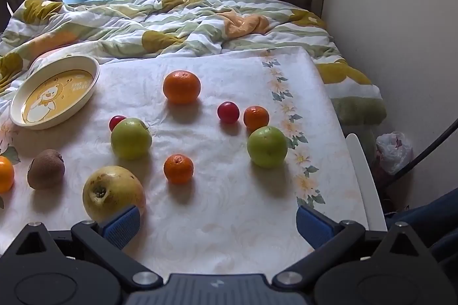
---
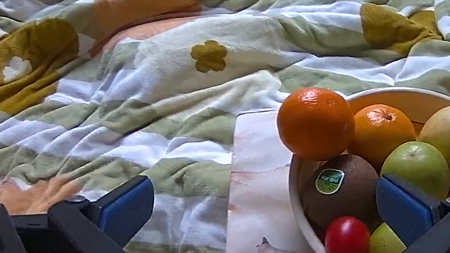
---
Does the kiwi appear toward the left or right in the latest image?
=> right
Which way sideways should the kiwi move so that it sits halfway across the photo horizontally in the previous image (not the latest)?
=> right
